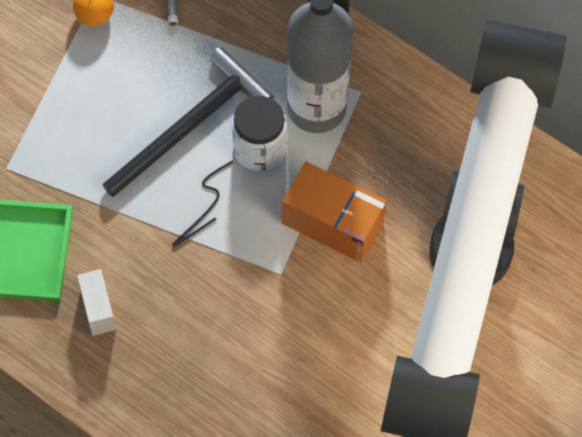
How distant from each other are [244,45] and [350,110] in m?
0.191

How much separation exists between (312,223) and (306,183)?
0.055 meters

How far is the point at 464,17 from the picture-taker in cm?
296.2

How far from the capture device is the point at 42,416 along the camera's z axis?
338.8cm

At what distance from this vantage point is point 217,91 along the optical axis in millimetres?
2648

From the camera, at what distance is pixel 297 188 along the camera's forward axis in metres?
2.528

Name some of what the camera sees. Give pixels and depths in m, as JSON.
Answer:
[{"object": "jar", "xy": [259, 133], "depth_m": 2.538}]

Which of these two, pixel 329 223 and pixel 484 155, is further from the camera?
pixel 329 223

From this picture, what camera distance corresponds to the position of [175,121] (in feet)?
8.716

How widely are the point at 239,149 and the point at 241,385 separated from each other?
0.338m

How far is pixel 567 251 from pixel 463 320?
1.810 ft

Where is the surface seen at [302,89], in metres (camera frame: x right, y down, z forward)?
(0.016, -0.180, 2.538)

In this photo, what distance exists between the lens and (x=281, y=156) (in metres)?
2.613

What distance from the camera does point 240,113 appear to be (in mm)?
2549

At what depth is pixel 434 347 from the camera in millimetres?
2066

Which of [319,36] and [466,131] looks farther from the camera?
[466,131]

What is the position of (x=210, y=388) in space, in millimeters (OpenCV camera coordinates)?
(-111, 234, 2498)

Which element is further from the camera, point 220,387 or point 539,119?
point 539,119
